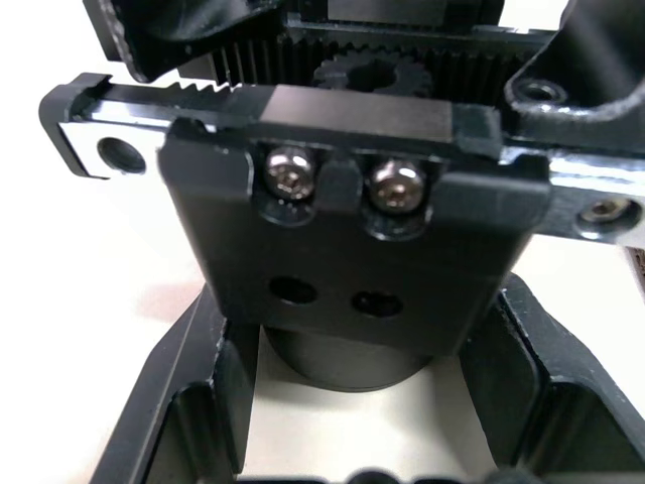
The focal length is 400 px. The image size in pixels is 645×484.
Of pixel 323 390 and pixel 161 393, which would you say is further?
pixel 323 390

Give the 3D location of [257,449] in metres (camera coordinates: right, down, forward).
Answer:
(-0.013, 0.041, 0.078)

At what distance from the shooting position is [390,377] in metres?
0.078

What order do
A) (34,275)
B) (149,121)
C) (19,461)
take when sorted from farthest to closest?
(34,275)
(19,461)
(149,121)

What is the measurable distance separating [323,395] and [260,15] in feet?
0.234

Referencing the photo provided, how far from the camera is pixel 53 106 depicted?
0.056 meters

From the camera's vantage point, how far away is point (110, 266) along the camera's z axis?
0.104 meters

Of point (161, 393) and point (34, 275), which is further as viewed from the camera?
point (34, 275)

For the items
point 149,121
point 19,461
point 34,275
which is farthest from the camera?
point 34,275

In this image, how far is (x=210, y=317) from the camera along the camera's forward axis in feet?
0.222

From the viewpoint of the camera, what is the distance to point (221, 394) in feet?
0.193

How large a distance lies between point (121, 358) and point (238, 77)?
6.6 centimetres

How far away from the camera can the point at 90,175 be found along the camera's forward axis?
2.41 inches

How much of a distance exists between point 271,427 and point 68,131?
64mm

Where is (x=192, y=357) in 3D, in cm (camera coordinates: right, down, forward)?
(-2.0, 1.8, 6.1)

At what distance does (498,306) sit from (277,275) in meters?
0.040

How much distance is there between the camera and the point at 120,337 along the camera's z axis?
0.092 meters

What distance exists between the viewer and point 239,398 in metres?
0.067

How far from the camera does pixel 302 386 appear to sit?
3.36 inches

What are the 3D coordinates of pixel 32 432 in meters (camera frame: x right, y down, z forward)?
(-0.058, 0.039, 0.079)

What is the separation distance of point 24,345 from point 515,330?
10.4 centimetres

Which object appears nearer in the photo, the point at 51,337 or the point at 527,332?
the point at 527,332

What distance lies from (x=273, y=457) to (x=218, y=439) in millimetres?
20
